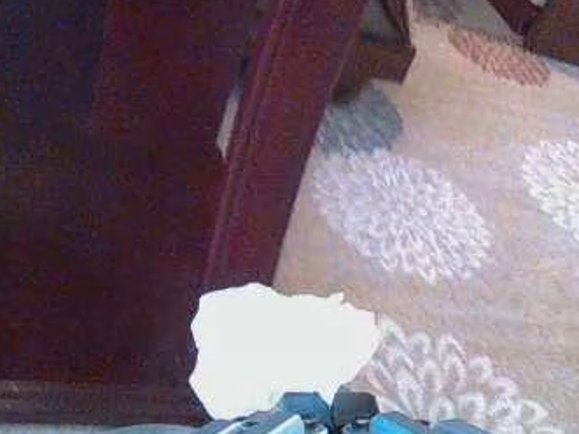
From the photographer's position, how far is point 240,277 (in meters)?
0.651

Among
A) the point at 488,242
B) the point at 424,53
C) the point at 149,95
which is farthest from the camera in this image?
the point at 424,53

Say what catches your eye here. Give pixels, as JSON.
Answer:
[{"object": "white crumpled scrap", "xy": [279, 342]}]

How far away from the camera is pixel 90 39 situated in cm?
85.4

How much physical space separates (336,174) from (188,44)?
1.385 ft

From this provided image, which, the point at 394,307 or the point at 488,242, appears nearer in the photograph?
the point at 394,307

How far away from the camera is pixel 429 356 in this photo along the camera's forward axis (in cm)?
95.9

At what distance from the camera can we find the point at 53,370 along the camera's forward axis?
697mm

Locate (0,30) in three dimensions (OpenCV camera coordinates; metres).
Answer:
(-0.339, -0.219, 0.813)

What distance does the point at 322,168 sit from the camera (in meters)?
1.225

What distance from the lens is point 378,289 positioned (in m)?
1.030

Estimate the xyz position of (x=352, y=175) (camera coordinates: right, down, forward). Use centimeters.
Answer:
(11.4, -7.3, 123.8)

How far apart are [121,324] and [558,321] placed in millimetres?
711

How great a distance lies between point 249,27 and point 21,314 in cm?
45.6

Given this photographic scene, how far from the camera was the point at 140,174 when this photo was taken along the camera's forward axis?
934mm

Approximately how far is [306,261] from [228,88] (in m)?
0.279

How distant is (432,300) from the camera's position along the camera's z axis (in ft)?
3.437
